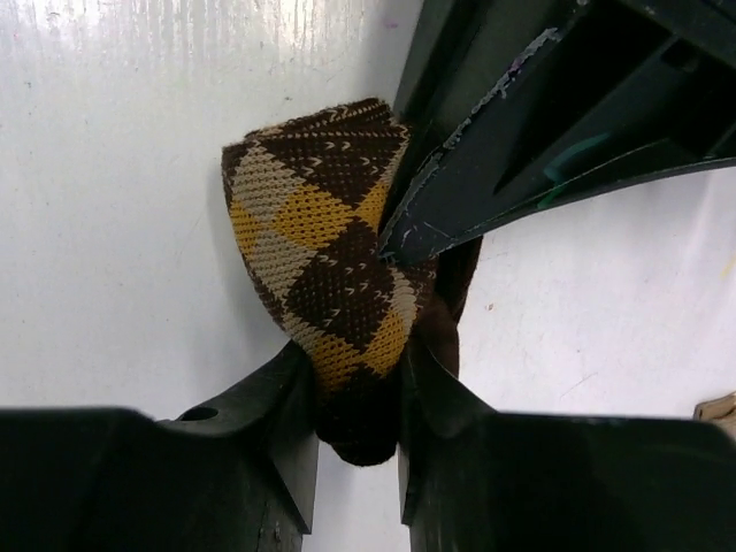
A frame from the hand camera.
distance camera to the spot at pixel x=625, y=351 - 8.5 inches
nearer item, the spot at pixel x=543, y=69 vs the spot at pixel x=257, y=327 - the spot at pixel x=543, y=69
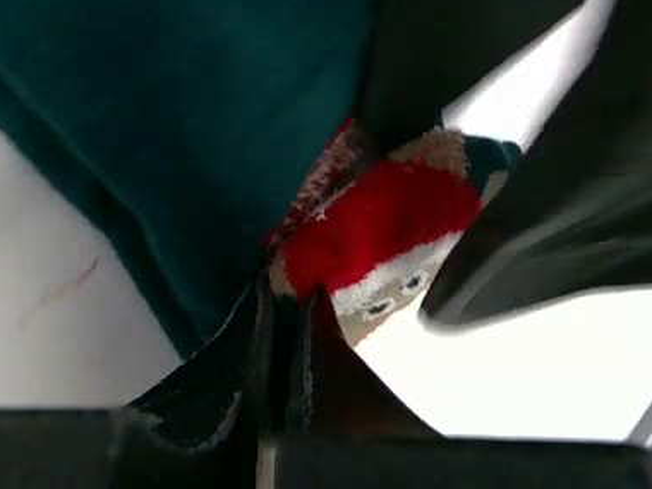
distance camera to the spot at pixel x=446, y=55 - 5.4 inches
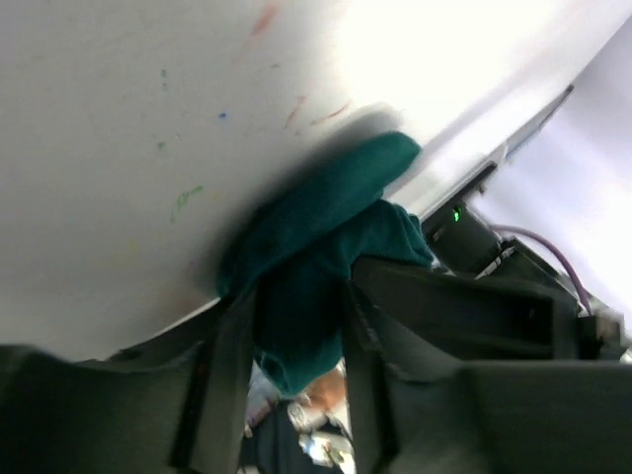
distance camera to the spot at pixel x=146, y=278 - 3.9 inches
